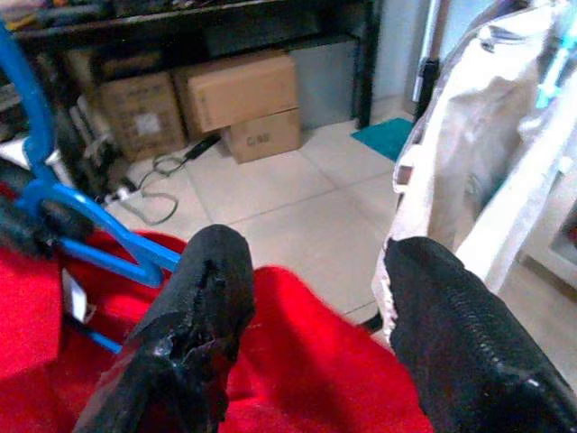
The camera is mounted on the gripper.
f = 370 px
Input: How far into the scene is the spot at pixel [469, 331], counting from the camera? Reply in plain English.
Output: It's about 6.3 centimetres away.
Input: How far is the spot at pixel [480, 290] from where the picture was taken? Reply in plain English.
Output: 7.0 centimetres or so.
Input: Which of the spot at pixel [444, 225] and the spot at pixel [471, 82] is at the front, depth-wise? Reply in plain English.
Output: The spot at pixel [471, 82], it seems.
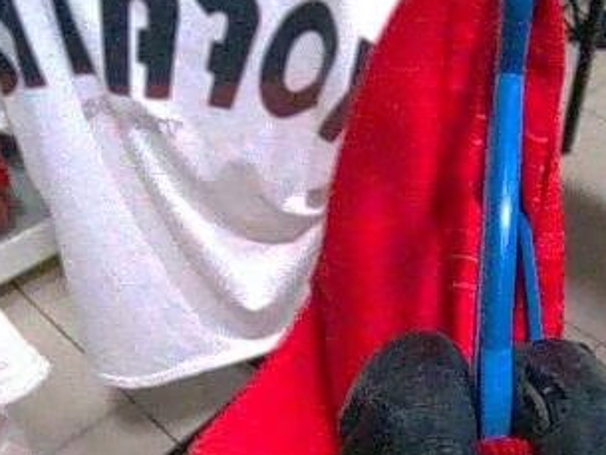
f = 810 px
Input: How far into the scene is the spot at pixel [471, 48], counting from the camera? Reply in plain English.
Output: It's about 14.8 centimetres away.
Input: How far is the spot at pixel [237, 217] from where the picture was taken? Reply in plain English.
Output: 78.6 centimetres or so.
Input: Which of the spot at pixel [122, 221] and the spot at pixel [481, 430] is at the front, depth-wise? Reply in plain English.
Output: The spot at pixel [481, 430], it seems.
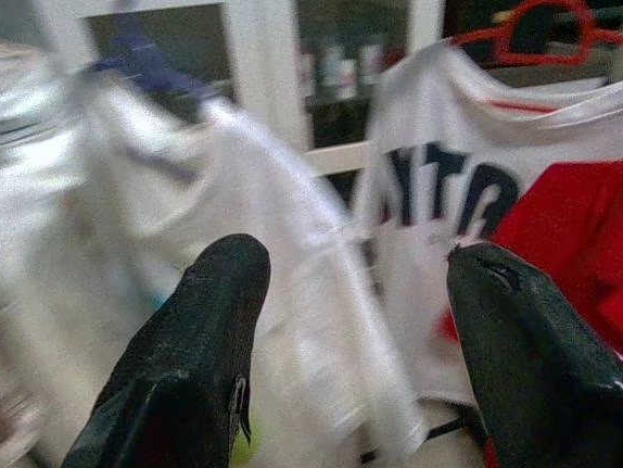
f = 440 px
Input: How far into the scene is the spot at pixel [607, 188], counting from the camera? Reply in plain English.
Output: It's about 34.8 centimetres away.
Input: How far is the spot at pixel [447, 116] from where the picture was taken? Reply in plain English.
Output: 50.9 centimetres or so.
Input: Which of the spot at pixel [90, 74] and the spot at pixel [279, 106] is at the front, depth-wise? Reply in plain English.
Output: The spot at pixel [90, 74], it seems.
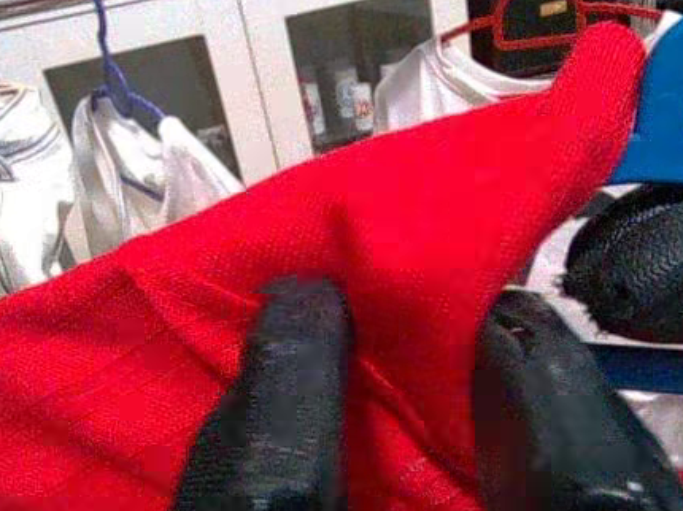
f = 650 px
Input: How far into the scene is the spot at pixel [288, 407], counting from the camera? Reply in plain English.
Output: It's about 6.7 centimetres away.
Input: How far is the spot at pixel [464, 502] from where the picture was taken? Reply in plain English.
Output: 10.0 centimetres or so.
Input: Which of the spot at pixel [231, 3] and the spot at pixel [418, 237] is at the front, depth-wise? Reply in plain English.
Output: The spot at pixel [418, 237], it seems.
